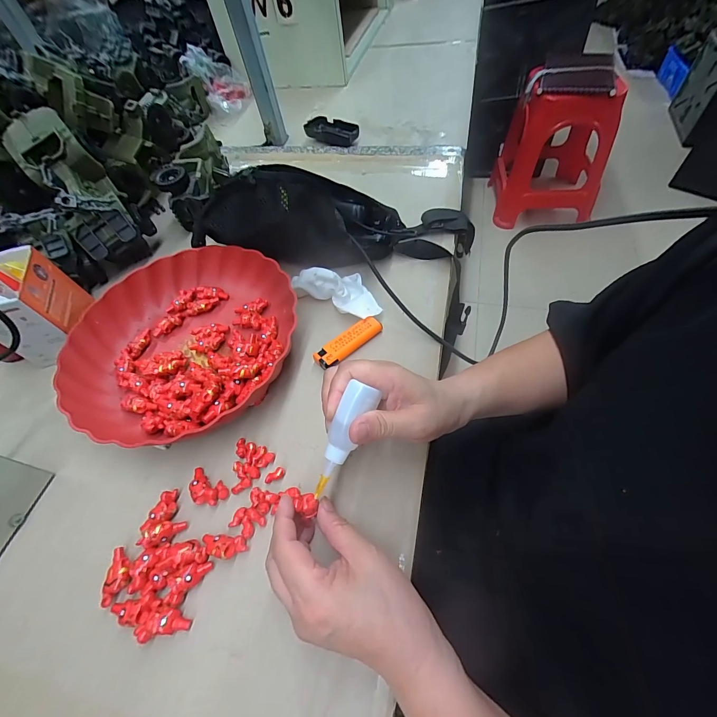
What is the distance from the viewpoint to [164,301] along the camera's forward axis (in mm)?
437

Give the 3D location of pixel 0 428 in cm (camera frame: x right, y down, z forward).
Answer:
(-38.4, 7.5, 36.9)

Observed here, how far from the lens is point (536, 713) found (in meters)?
0.23

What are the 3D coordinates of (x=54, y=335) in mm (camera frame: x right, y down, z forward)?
(-336, -26, 379)

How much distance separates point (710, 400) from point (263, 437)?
0.32 m

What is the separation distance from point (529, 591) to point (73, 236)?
2.060 feet

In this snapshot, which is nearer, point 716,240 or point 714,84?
point 716,240

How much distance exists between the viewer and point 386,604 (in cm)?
20.4

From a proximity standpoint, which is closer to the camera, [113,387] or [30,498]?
[30,498]

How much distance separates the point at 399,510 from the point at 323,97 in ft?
3.10

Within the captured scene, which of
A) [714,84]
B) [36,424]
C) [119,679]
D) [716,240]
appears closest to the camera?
[716,240]

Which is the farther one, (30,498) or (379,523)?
(30,498)

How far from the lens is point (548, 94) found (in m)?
1.21

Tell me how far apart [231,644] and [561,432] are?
0.29 metres

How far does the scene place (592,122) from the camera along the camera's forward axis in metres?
1.27

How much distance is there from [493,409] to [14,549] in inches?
17.38

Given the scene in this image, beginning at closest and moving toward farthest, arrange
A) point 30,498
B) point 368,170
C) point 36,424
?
1. point 30,498
2. point 36,424
3. point 368,170

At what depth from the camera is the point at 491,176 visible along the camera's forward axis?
5.783ft

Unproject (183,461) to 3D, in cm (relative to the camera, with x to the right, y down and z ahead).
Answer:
(-16.6, 9.7, 32.5)

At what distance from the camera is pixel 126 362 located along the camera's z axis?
38.5 cm

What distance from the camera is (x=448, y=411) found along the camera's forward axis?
0.27 m

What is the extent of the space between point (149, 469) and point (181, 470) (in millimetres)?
30

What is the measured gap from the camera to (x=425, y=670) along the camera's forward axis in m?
0.20
